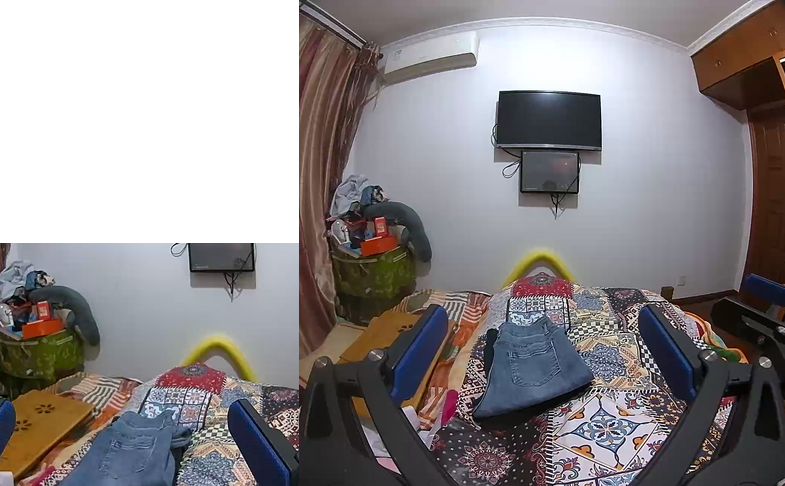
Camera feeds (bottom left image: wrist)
[INFO] the wooden lap tray seen at (42, 424) camera range (centimetres): 81
[INFO] lens-to-spot at (214, 382) distance (centimetres): 88
[INFO] Distance (the spot at (238, 332), the wooden lap tray seen at (42, 424)) (centimetres): 126
[INFO] the spot at (233, 320) depth value (centimetres): 154
[INFO] the spot at (124, 261) camera distance (centimetres): 164
[INFO] the spot at (214, 382) to the spot at (88, 257) dist (centimetres): 137
